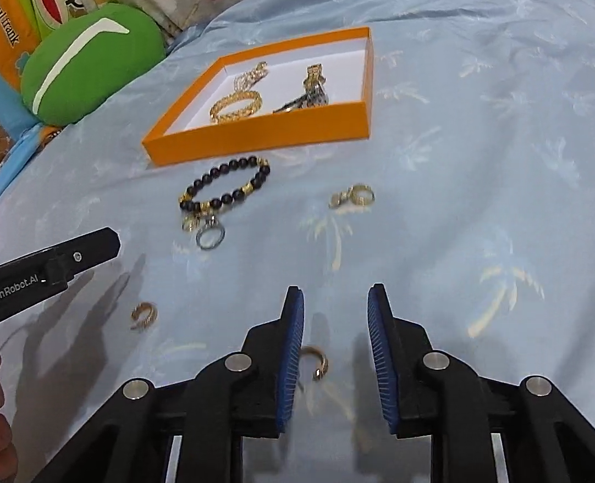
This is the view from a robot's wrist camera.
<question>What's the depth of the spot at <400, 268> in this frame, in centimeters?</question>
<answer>The depth is 16.2 cm.</answer>
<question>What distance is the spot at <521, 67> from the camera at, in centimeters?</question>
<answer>That's 24.8 cm.</answer>
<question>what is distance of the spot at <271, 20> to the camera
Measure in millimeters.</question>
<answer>515 mm.</answer>
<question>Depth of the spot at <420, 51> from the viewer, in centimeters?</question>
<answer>It's roughly 32.3 cm from the lens.</answer>
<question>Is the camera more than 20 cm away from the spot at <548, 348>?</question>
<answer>No</answer>
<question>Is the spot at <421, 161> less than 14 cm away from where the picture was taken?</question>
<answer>No</answer>
